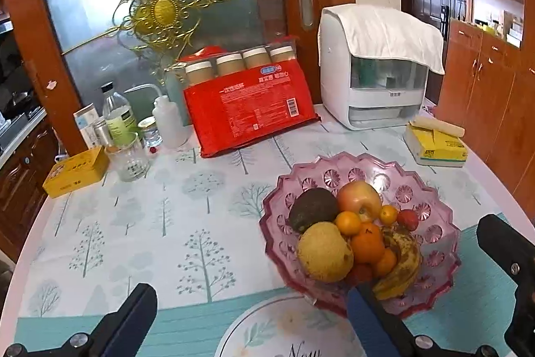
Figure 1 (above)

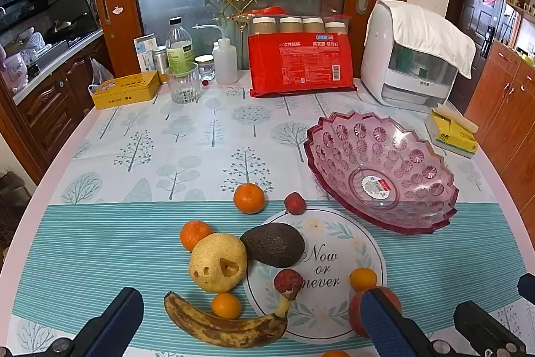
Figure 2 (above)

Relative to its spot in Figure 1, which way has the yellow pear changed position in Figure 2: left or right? left
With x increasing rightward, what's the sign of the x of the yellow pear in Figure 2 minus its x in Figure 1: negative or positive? negative
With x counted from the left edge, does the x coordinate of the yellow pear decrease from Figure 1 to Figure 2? yes
